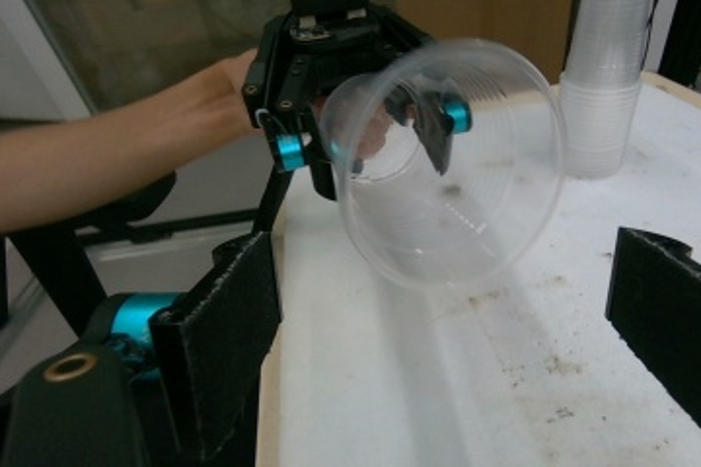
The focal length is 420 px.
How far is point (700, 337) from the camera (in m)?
0.069
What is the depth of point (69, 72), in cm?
208.7
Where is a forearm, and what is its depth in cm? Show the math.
Location: (65, 168)
Edges: (98, 118), (124, 196)
Span in the image = √((124 − 98)² + (196 − 118)²) = 82 px
Actual span ≈ 6.7 cm
Depth = focal length × actual span / span in the image = 420 × 6.7 / 82 = 34.3 cm
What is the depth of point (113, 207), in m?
0.406
